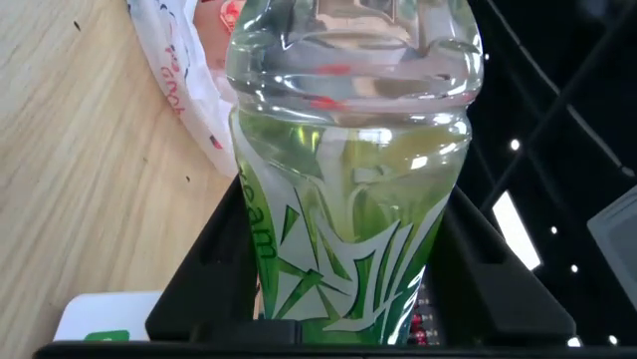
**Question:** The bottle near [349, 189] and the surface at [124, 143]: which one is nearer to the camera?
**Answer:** the bottle near [349, 189]

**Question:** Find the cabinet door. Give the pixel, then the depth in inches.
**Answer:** no cabinet door in view

